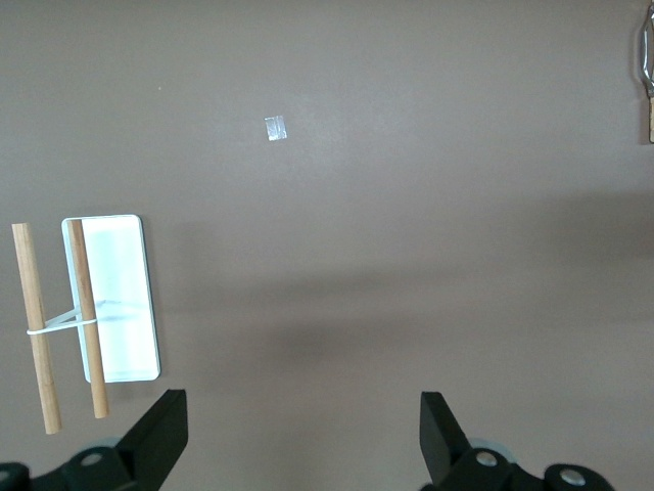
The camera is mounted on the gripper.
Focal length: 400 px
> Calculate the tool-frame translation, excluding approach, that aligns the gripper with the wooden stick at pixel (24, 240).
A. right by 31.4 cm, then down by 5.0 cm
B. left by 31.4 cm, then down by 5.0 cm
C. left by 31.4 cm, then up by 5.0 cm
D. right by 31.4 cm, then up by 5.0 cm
C
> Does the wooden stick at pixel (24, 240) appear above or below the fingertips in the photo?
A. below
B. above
B
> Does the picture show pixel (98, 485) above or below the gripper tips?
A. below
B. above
A
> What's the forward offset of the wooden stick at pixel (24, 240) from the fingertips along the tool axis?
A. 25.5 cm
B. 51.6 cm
A
